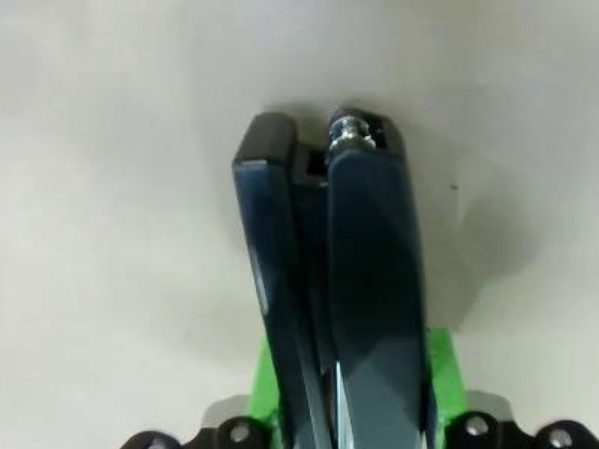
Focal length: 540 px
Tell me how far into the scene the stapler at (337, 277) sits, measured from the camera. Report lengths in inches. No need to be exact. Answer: 4 in.
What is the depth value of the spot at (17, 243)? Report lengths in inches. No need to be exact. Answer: 6 in.
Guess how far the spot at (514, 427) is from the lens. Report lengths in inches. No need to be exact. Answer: 4 in.
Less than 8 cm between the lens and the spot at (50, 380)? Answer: No.
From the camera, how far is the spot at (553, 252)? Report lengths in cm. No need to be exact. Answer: 14 cm.
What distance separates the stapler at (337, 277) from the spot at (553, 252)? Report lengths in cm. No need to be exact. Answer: 8 cm.
